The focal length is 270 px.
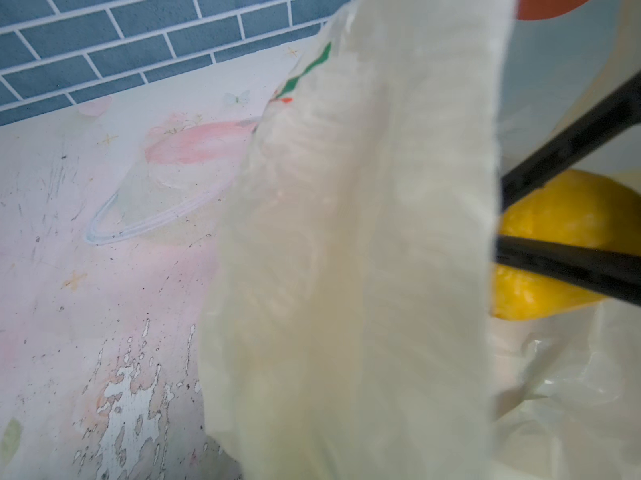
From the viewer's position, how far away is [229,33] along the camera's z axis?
50.2cm

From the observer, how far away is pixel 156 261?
0.942ft

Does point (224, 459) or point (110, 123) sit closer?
point (224, 459)

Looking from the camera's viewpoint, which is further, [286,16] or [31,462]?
[286,16]

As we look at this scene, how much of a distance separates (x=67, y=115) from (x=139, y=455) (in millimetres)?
490

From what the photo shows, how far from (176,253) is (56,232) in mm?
158

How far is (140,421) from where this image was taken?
0.208 meters

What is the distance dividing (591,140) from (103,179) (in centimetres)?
46.0

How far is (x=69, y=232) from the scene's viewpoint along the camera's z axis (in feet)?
1.026

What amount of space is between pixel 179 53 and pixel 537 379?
2.108ft

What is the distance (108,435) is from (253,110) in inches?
15.49

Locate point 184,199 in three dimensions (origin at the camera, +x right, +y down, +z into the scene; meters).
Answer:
(-0.167, -0.045, 0.330)

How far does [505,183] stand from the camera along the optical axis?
73 millimetres

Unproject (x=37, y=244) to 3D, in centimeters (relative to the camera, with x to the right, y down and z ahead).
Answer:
(-32.8, 0.4, 30.6)

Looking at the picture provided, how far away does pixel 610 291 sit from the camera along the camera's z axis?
0.214ft

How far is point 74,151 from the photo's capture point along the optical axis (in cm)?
38.8

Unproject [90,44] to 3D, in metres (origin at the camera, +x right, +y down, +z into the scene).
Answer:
(-0.353, -0.280, 0.427)

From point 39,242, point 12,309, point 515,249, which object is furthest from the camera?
point 39,242

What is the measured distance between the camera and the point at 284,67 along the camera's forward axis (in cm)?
46.8

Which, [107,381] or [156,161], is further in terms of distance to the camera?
[156,161]

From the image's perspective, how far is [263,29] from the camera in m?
0.520

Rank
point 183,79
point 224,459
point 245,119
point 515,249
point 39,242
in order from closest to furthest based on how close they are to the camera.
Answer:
point 515,249, point 224,459, point 39,242, point 245,119, point 183,79

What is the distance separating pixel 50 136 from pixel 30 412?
0.377 metres
